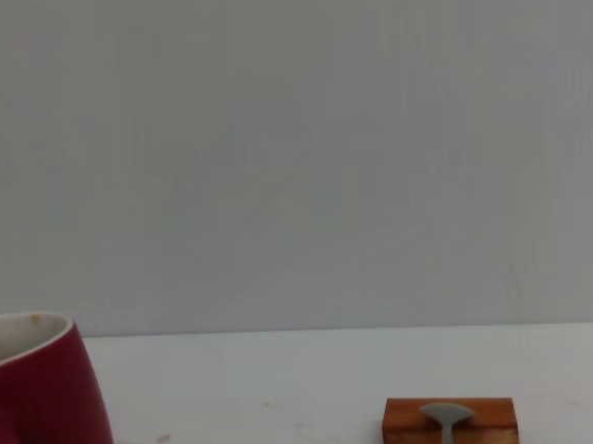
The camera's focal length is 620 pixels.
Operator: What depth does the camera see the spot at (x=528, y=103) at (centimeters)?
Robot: 40.6 cm
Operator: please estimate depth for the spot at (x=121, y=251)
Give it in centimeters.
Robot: 48.8 cm
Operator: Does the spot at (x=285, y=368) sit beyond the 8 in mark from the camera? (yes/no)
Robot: yes
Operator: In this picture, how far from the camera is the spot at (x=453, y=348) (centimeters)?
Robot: 41.3 cm
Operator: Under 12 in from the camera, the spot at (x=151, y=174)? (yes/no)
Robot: no
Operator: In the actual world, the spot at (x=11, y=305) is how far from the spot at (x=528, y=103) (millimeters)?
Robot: 429 mm
